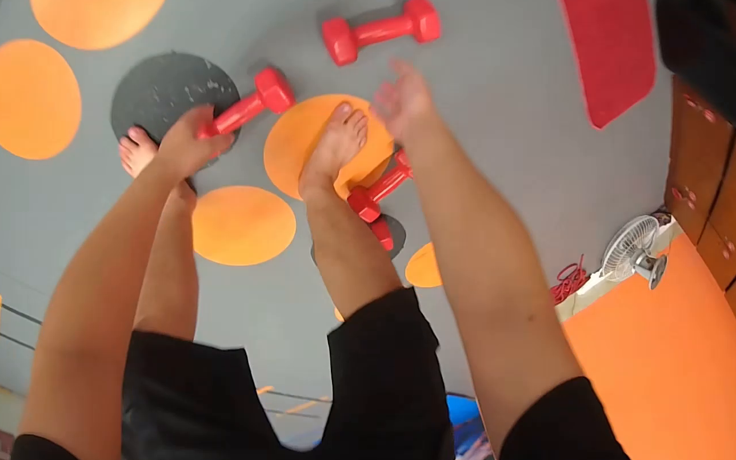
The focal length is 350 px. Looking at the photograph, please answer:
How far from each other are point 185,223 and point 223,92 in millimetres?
269

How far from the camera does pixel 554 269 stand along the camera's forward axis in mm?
1523

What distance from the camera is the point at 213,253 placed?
89.5 centimetres

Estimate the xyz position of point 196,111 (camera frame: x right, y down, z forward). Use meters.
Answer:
(-0.235, -0.170, 0.431)

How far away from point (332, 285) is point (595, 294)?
6.228ft

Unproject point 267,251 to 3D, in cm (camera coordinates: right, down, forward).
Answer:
(-27.6, 5.9, 93.8)

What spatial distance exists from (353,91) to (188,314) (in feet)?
1.72

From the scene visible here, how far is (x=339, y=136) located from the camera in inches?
28.53

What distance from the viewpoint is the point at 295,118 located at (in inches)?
27.18

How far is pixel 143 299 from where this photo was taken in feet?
1.45

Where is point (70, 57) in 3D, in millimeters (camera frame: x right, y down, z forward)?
(-570, -360, 440)

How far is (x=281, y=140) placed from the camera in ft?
2.36

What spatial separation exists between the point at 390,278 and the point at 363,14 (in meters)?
0.48

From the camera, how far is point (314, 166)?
735mm

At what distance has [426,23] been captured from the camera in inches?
20.88

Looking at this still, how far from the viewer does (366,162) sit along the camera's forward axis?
2.873 ft
